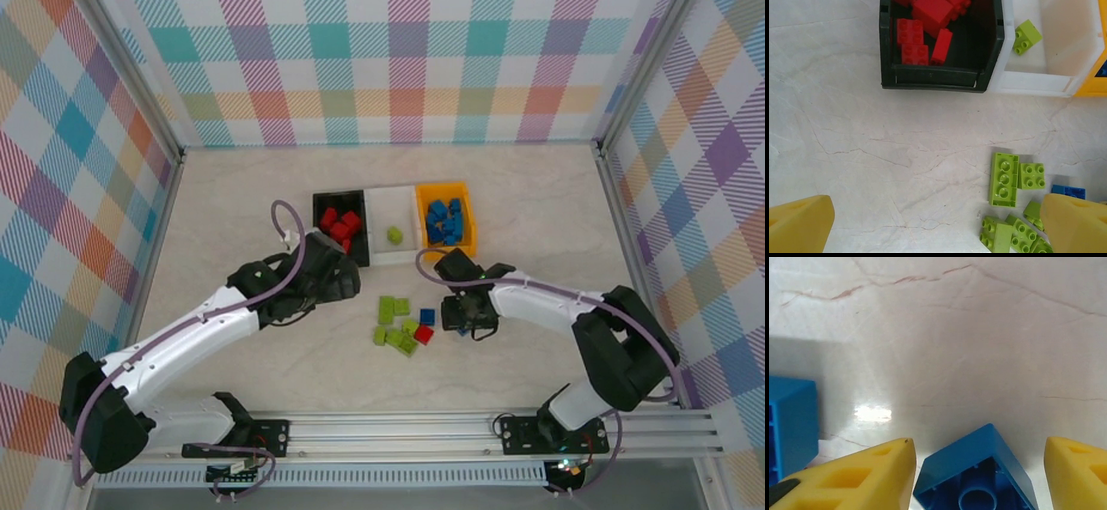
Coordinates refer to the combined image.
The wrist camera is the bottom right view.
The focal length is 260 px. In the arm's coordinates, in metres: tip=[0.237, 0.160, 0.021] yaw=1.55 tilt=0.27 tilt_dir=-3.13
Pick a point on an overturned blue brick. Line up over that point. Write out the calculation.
Overturned blue brick: pixel (975, 477)
Where the gripper would land: (979, 451)
Gap right in the image ≈ -0.002 m
Gap up in the image ≈ -0.004 m
Image right, in the arm's axes = (cos(yaw), sin(yaw)) = (cos(1.55), sin(1.55)) = (0.021, 1.000)
Image up, in the arm's axes = (-sin(yaw), cos(yaw)) = (-1.000, 0.021)
Move = gap right · image right + gap up · image up = -0.002 · (0.021, 1.000) + (-0.004) · (-1.000, 0.021) = (0.004, -0.002) m
Target = tip + move = (0.237, 0.160) + (0.004, -0.002) = (0.241, 0.158) m
Length of the move = √(0.004² + (-0.002)²) = 0.004 m
Already lined up (within 0.02 m)? 0.004 < 0.02, so yes
